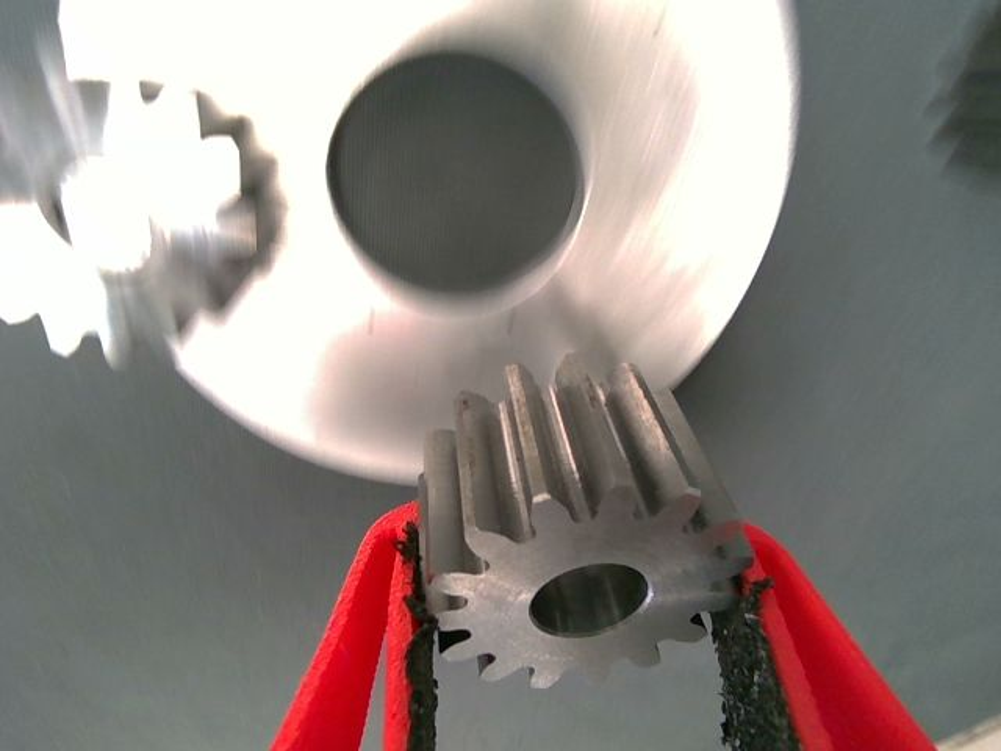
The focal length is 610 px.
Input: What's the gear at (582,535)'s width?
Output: 3.6 centimetres, roughly.
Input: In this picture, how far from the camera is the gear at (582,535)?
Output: I'd estimate 7.0 centimetres.
